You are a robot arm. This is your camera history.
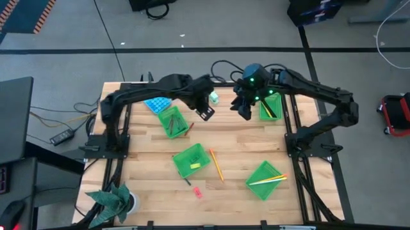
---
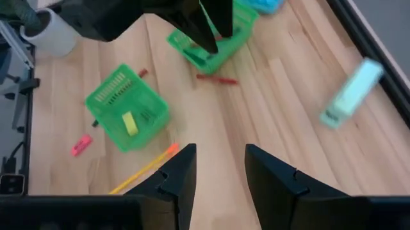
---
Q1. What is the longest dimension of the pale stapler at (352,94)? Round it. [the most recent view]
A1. 13 centimeters

